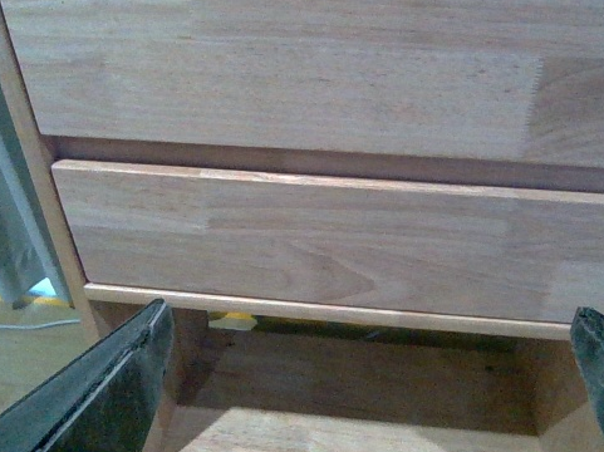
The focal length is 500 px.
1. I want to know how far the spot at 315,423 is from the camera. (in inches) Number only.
29.5
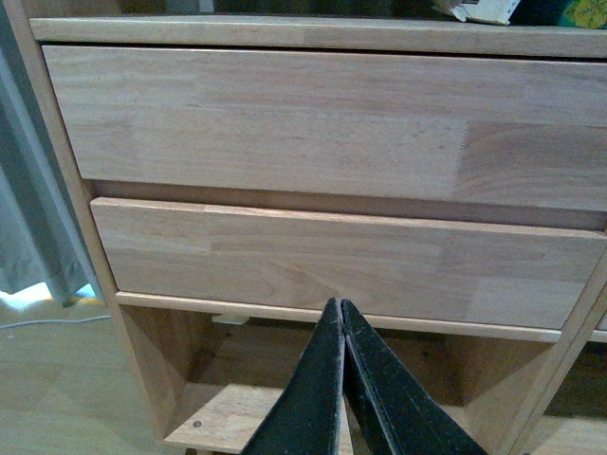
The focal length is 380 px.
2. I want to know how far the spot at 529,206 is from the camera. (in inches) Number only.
14.4
